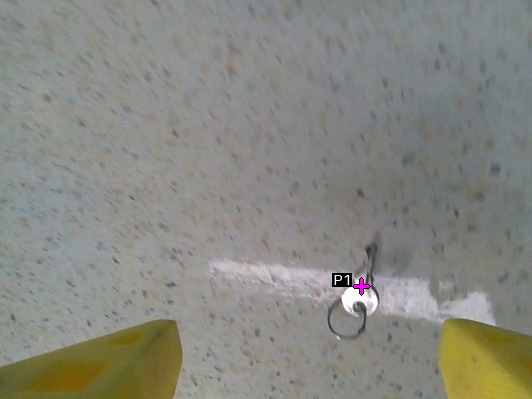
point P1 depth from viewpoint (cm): 15
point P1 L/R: right
